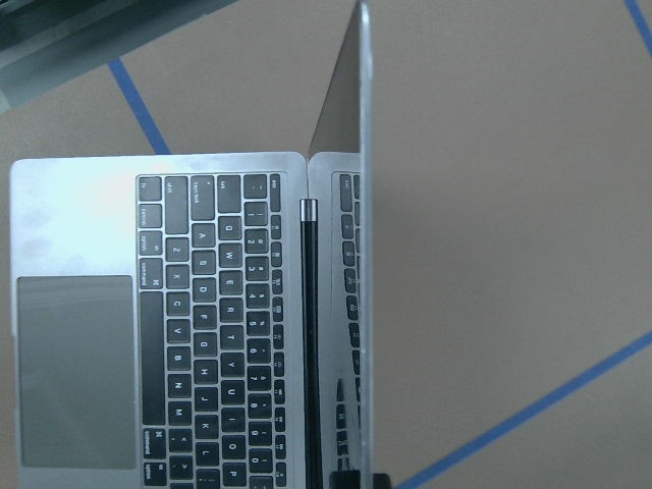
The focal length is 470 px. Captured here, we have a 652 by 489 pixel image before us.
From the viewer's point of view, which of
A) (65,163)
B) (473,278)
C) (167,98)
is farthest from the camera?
(473,278)

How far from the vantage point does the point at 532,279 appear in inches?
15.40

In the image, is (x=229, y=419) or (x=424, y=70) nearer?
(x=229, y=419)

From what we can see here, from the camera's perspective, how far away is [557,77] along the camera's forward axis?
1.295 feet

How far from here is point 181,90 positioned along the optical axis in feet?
1.195

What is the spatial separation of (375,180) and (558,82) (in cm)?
17.8

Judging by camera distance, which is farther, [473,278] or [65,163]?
[473,278]

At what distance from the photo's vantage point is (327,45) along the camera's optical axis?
1.233ft

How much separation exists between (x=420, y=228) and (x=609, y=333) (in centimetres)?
18.6

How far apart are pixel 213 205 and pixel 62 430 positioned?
6.46 inches

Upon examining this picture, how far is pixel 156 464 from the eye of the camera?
28.7 cm

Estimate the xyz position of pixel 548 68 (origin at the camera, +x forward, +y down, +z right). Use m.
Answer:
(0.394, -0.148, 0.186)

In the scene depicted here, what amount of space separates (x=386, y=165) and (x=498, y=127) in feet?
0.326

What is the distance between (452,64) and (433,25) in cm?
3.5

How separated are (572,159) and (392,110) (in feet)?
0.516

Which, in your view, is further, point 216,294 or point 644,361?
point 644,361

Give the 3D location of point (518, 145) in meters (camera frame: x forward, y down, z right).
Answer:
(0.391, -0.084, 0.159)

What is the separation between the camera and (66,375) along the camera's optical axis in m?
0.287

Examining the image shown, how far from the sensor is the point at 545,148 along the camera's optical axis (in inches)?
15.49

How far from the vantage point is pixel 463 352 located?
1.262ft

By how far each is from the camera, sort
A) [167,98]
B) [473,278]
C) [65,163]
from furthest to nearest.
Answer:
[473,278], [167,98], [65,163]

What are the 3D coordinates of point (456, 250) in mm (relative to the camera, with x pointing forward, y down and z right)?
(385, 3, 107)

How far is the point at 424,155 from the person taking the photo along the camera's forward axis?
0.383 m
